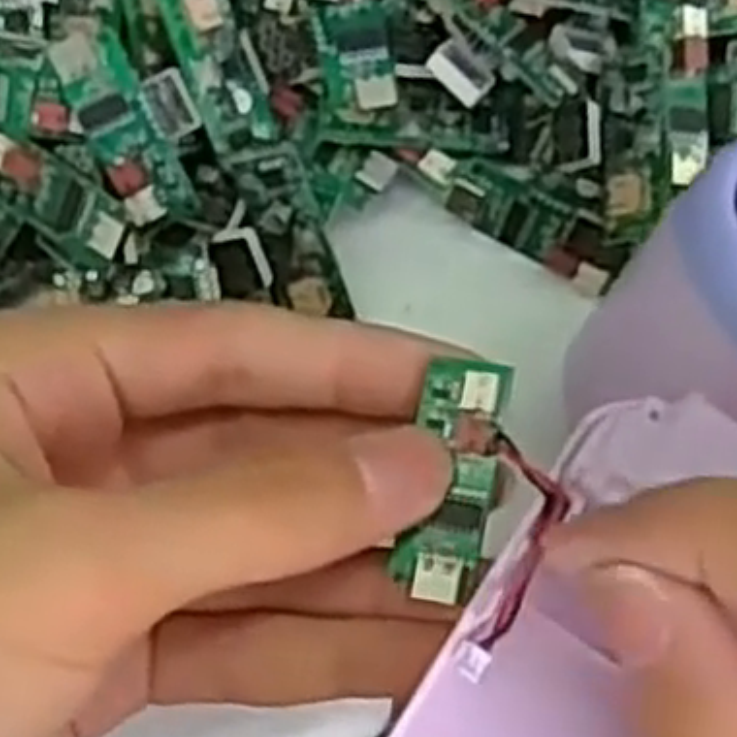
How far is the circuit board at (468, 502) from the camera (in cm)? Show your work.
Edge pixels: (475, 358), (430, 603)
Physical size ≈ 4.0 cm
Apparent size = √((475 − 430)² + (603 − 358)²) = 249 px
Focal length ≈ 1400 px
Distance from the camera = focal length × physical size ÷ apparent size = 1400 × 4.0 ÷ 249 = 22.5 cm
